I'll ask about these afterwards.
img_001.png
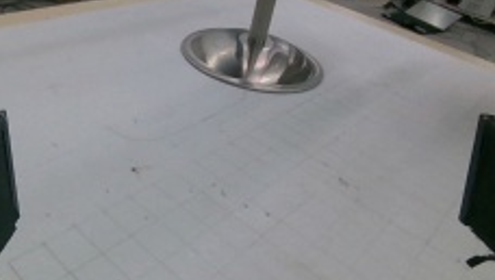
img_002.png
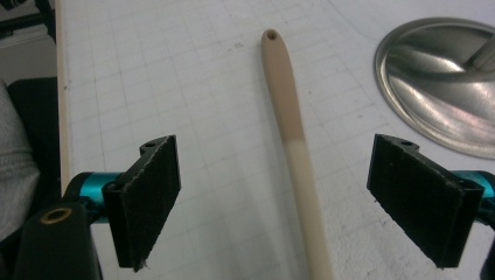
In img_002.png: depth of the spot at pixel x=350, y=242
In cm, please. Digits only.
15.6
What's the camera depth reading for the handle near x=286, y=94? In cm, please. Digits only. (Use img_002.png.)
19.2
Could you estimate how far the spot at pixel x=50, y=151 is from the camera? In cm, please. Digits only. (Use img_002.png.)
32.4
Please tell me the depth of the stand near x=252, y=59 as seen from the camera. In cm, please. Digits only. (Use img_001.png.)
47.8
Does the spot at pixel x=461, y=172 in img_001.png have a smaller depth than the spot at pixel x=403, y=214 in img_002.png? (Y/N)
N
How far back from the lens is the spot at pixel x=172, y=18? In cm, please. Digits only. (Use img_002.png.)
26.3
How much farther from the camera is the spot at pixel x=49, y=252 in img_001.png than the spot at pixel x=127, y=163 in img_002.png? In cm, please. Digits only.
4.4
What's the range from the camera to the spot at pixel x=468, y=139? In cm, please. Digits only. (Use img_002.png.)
18.0
